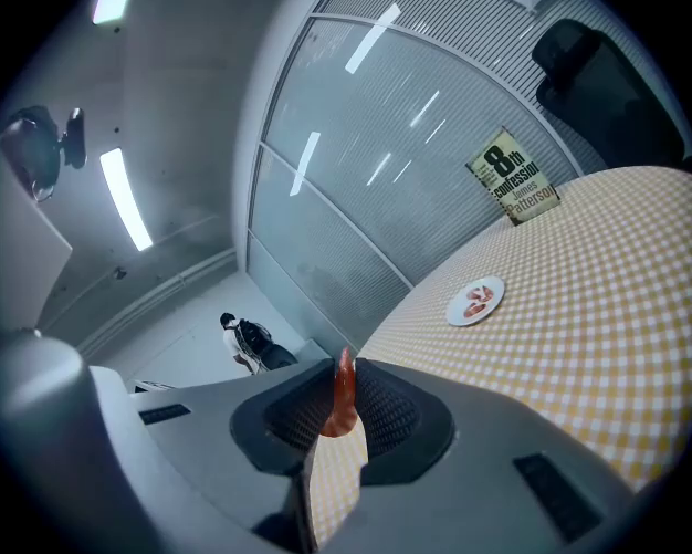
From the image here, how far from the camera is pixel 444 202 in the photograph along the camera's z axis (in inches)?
28.04

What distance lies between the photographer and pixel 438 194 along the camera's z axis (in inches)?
27.91

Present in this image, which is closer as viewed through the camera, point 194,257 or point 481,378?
point 481,378

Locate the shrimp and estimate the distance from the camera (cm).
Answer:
(343, 397), 9.8 cm

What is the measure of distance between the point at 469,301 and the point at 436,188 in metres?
0.622

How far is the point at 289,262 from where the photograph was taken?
1739 millimetres

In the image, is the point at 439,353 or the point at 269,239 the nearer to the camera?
the point at 439,353

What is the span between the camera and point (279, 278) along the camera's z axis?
2048 millimetres

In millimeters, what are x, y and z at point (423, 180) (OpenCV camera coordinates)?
(385, -475, 717)

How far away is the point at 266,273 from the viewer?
2.196 meters

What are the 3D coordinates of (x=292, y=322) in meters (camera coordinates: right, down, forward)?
(-0.846, 0.718, 2.519)

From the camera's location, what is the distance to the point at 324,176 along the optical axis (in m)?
1.008

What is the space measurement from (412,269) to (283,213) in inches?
46.90

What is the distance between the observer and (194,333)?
2.065 metres

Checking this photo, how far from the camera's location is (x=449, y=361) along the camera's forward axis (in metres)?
0.266

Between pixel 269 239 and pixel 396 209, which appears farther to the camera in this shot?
pixel 269 239

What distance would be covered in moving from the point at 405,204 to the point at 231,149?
197.2 centimetres

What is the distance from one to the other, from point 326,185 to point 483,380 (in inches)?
47.13
